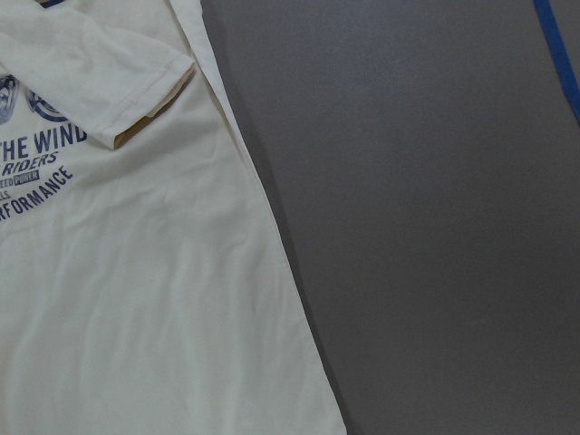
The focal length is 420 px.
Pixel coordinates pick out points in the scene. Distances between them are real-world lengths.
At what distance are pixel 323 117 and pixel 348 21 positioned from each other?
0.234ft

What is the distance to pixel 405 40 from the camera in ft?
0.931

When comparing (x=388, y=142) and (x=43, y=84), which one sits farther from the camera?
(x=43, y=84)

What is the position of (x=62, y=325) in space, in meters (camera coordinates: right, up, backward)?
(-0.154, -0.074, -0.282)

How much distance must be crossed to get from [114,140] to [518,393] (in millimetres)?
305

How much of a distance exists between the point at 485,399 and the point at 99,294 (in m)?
0.253

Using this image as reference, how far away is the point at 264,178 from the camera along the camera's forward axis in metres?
0.282

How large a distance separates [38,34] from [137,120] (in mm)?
109

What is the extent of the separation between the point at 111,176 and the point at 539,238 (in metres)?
0.282

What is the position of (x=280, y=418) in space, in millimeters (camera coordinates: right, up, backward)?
(-7, -124, -257)

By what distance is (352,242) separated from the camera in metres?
0.269

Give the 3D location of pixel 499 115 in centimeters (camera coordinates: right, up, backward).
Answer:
(13.4, 6.5, -27.0)

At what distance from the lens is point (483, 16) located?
0.280m

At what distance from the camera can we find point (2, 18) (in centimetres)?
31.4

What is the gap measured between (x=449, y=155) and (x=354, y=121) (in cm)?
6.5

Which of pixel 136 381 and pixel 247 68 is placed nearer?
pixel 136 381

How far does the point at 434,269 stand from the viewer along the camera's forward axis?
0.857ft

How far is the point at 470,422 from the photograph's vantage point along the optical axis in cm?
24.6

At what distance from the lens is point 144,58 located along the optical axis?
0.298 metres

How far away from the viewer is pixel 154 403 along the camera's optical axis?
26.8 centimetres
